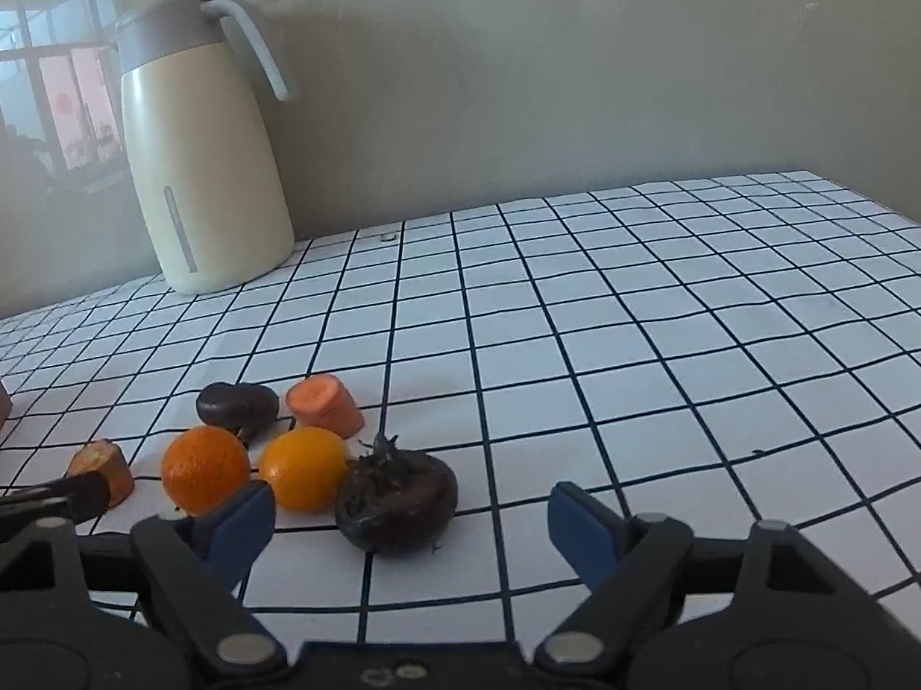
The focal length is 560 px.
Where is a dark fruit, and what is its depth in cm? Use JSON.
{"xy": [398, 499], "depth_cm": 18.2}
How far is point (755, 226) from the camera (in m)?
0.379
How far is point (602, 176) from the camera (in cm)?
52.5
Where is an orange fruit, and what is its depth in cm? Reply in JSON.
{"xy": [203, 463], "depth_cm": 21.0}
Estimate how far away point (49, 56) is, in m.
0.457
